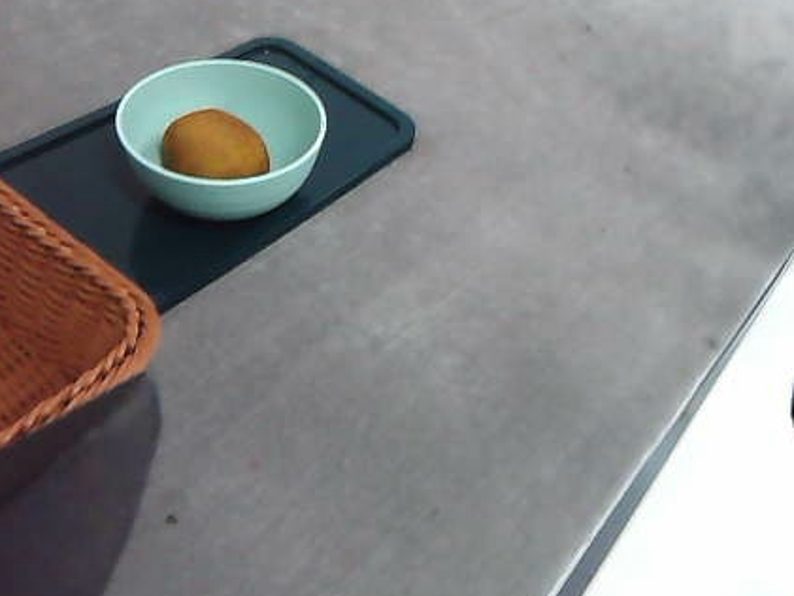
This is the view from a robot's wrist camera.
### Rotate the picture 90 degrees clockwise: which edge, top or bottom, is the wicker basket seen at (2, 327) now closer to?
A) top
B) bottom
A

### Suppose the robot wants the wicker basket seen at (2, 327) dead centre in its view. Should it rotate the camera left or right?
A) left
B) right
A

